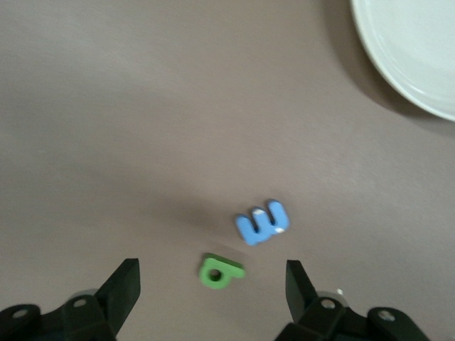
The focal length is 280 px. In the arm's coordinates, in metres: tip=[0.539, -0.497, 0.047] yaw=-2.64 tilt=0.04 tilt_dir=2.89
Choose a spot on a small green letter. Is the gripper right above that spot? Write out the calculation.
Small green letter: pixel (221, 271)
Where the gripper would land: (214, 244)
Gap right in the picture ≈ 0.005 m
Gap up in the picture ≈ -0.021 m
Picture right, in the arm's axes = (cos(yaw), sin(yaw)) = (cos(-2.64), sin(-2.64)) = (-0.877, -0.481)
Picture up, in the arm's axes = (-sin(yaw), cos(yaw)) = (0.481, -0.877)
Move = gap right * picture right + gap up * picture up = 0.005 * (-0.877, -0.481) + (-0.021) * (0.481, -0.877) = (-0.014, 0.016) m
Goal = tip + move = (0.539, -0.497) + (-0.014, 0.016) = (0.525, -0.481) m
Length of the move = sqrt((-0.014)^2 + 0.016^2) = 0.021 m
Lined up (within 0.02 m)? 0.021 >= 0.02, so no
